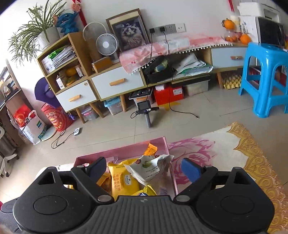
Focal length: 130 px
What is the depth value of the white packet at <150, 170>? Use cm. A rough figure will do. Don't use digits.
twenty-two centimetres
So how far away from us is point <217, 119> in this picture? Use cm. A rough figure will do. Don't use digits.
seventy-nine centimetres
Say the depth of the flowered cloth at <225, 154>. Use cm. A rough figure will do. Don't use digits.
twenty-seven centimetres
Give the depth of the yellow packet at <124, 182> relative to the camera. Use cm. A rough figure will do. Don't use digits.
twenty-five centimetres
